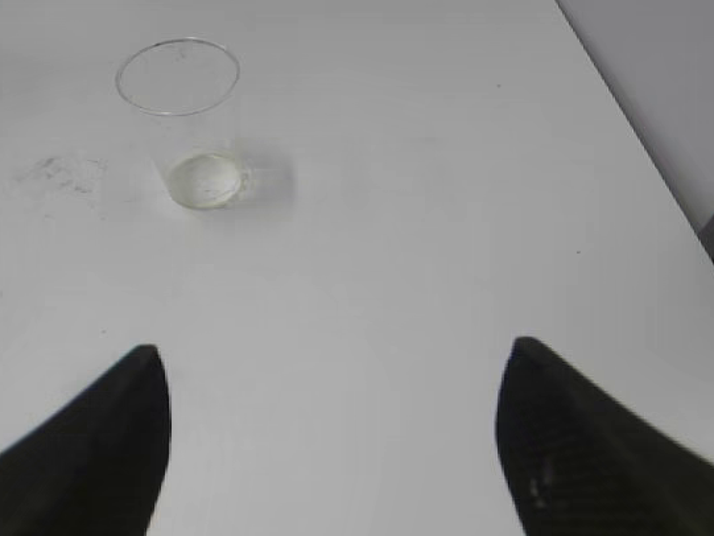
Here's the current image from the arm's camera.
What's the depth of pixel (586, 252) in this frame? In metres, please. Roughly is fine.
Somewhere near 0.42 metres.
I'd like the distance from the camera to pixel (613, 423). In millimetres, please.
Around 92 millimetres.
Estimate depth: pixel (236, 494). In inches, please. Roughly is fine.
I'd estimate 13 inches.
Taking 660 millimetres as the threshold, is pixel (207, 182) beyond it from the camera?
No.
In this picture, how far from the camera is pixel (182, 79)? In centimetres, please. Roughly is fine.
It's roughly 42 centimetres from the lens.
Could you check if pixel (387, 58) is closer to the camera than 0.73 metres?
Yes.
